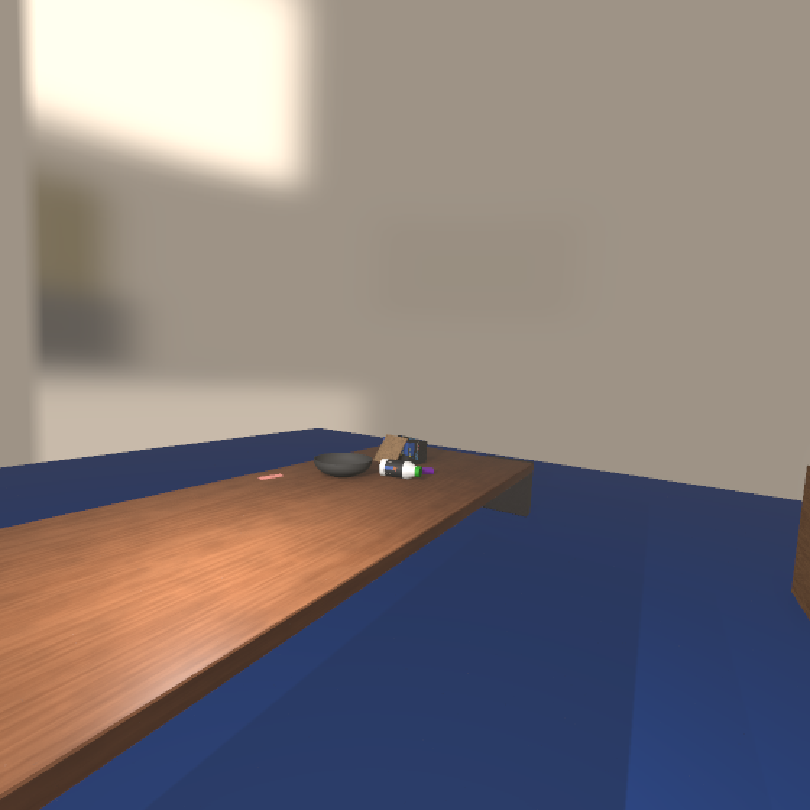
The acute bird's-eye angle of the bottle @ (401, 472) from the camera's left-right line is 21 degrees.
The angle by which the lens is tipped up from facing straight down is 86 degrees.
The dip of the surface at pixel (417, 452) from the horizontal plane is 90 degrees.
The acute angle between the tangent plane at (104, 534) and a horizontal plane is 0 degrees.
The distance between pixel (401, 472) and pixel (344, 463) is 19.3 cm.
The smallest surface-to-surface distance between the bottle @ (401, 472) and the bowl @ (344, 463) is 2.3 cm.
